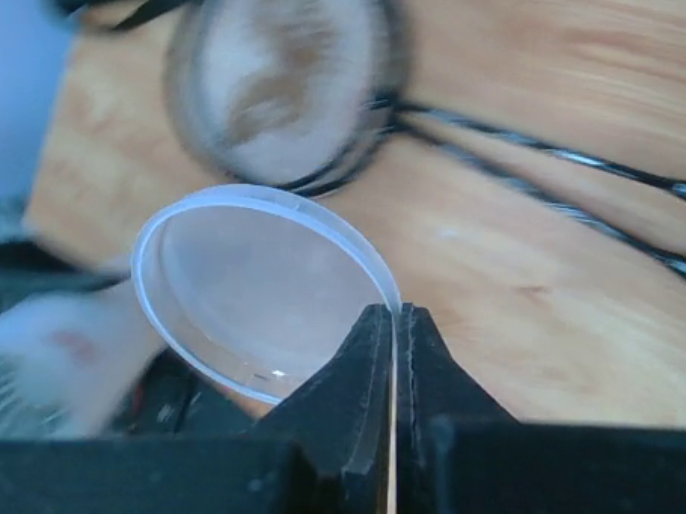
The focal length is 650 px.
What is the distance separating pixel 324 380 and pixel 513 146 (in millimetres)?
356

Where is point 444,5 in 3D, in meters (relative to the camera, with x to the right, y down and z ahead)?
(0.073, -0.180, 0.453)

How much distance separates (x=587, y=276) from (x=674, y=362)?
70mm

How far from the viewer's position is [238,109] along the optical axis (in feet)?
1.860

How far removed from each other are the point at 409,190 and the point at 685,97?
7.56 inches

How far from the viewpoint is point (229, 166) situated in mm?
573

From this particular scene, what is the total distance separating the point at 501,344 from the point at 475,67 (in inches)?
7.49

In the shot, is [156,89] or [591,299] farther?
[156,89]

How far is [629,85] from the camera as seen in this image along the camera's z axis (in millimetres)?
375

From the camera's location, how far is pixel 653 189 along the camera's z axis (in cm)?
36.6

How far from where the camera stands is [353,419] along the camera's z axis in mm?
81

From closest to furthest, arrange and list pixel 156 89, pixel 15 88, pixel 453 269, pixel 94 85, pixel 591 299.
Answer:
pixel 591 299 → pixel 453 269 → pixel 156 89 → pixel 94 85 → pixel 15 88

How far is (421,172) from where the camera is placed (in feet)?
1.518

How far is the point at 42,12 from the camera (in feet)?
2.481

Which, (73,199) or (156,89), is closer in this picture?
(156,89)

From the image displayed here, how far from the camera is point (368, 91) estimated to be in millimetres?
481

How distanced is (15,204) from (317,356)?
0.775 metres

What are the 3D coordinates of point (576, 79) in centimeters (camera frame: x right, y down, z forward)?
(14.8, -11.2, 39.4)

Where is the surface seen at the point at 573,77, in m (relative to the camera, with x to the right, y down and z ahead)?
(0.147, -0.114, 0.396)

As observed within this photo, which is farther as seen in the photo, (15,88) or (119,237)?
(15,88)

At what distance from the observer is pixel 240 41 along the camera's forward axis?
0.565 metres

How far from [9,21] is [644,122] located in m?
0.684

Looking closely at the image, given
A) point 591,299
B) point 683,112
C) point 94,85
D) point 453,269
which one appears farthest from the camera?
point 94,85
